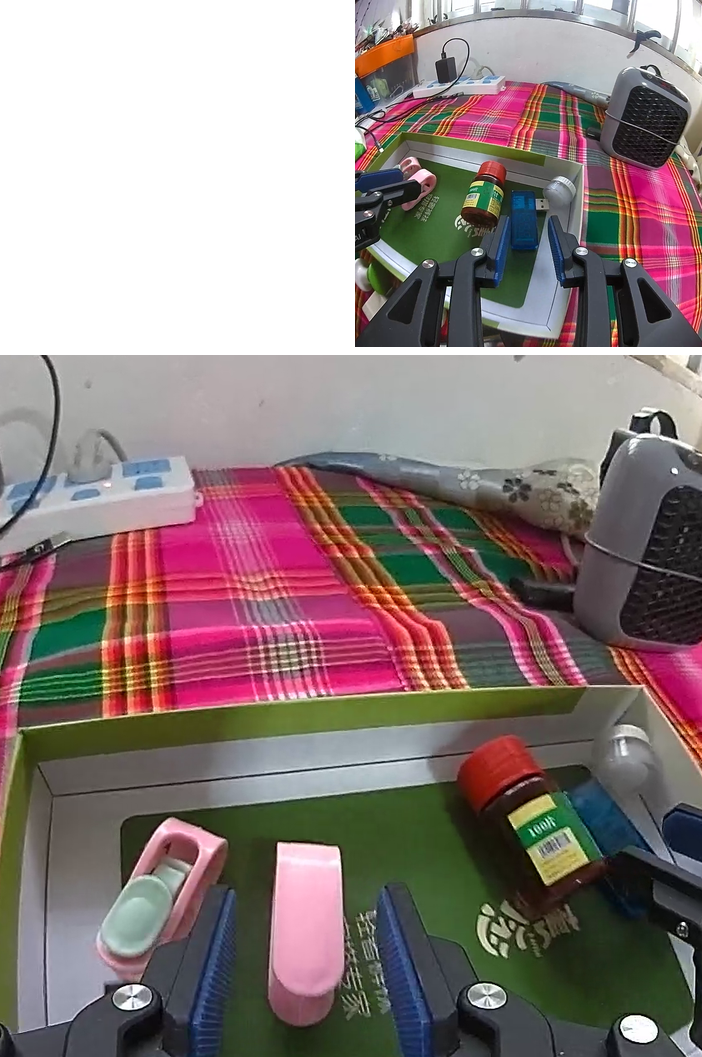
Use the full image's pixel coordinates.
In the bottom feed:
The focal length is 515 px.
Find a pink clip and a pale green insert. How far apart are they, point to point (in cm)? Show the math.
Pink clip: at (303, 933), depth ≈ 12.2 cm
Pale green insert: at (162, 896), depth ≈ 12.5 cm
Offset across the image ≈ 3.7 cm
Depth offset = 12.5 - 12.2 = 0.3 cm
Distance = √(offset across the image² + depth offset²) = √(3.7² + 0.3²) = 3.7 cm
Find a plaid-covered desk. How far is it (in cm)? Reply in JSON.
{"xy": [221, 600], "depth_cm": 24.5}
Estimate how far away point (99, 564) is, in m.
0.263
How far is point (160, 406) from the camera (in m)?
0.333
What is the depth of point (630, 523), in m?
0.204
